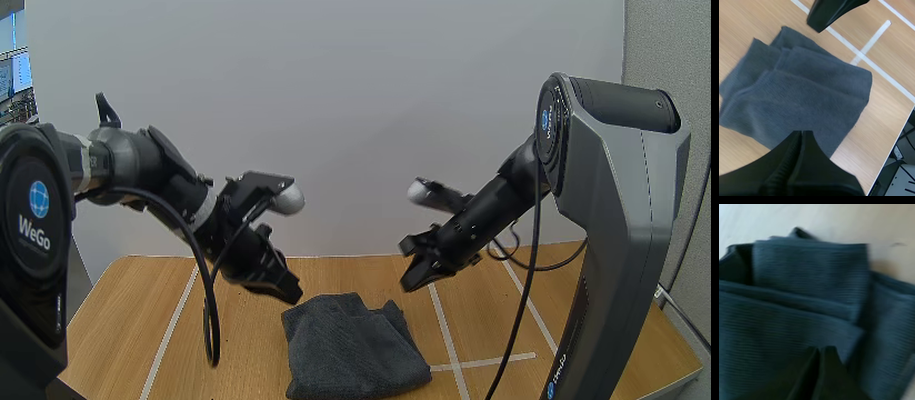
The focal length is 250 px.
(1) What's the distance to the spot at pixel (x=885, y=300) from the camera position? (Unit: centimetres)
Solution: 18.8
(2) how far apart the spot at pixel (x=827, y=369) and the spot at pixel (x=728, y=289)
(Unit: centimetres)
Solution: 12.7
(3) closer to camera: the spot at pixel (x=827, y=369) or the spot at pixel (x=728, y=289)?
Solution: spot at pixel (x=827, y=369)
